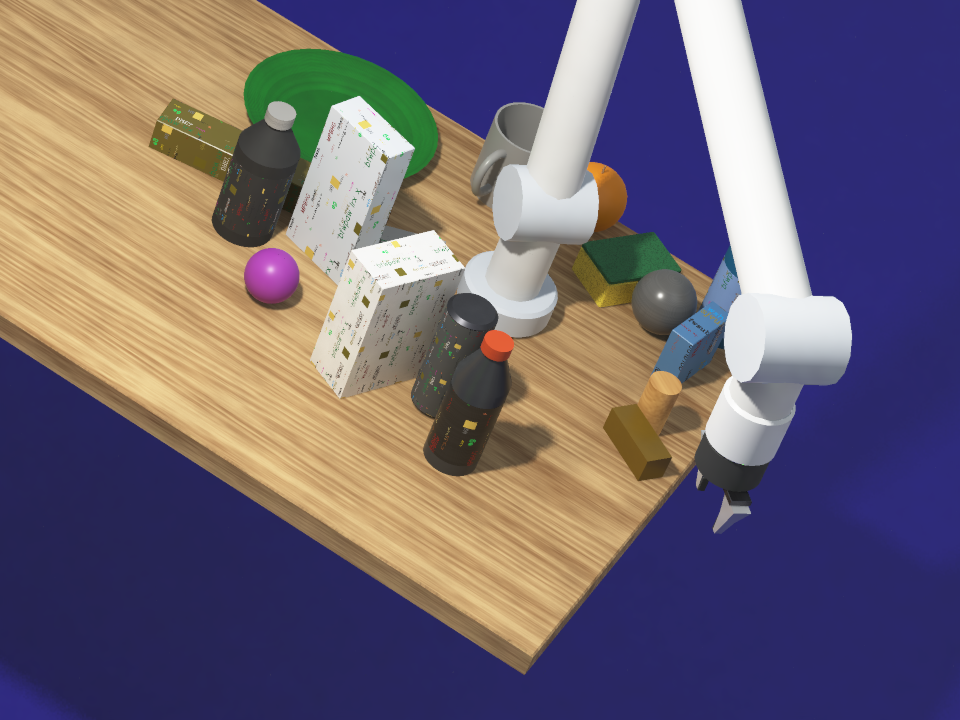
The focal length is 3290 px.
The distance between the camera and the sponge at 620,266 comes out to twelve feet.
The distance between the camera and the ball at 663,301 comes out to eleven feet.
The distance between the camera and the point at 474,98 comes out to sixteen feet.
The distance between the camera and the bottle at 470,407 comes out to eleven feet.
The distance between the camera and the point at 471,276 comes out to eleven feet.
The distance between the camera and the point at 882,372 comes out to sixteen feet.
